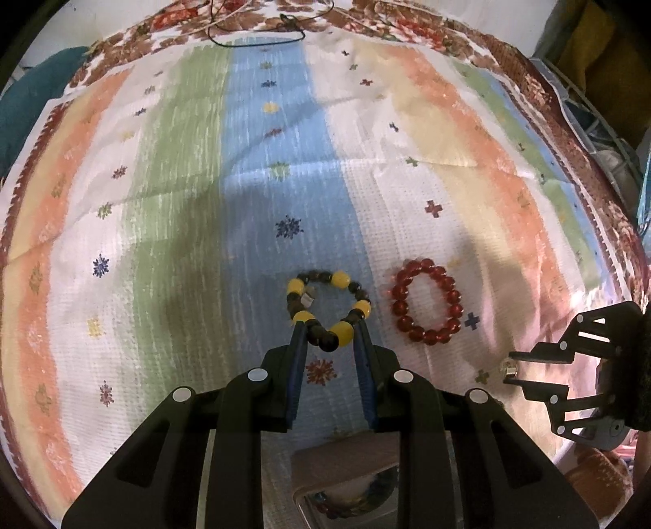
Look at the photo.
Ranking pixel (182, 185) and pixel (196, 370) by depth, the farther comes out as pixel (182, 185).
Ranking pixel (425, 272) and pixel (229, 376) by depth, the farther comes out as pixel (425, 272).
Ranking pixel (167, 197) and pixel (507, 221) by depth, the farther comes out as pixel (507, 221).
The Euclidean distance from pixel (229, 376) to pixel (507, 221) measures 34.0 centimetres.
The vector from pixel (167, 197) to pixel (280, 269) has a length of 13.3 centimetres.
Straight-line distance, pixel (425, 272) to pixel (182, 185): 23.8 centimetres.
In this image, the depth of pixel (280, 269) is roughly 19.2 centimetres.
